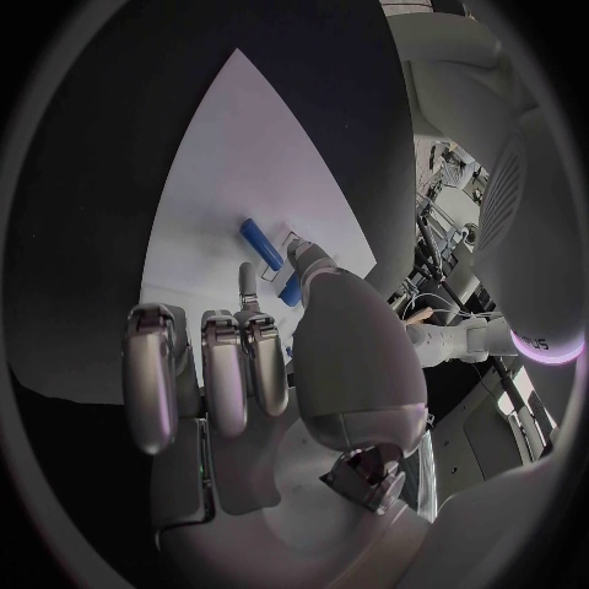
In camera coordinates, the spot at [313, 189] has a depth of 0.161 m.
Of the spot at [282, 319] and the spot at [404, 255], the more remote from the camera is the spot at [404, 255].
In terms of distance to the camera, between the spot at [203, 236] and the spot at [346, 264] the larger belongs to the spot at [346, 264].
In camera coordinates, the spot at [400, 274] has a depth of 0.565 m.
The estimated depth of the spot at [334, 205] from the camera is 0.189 m.
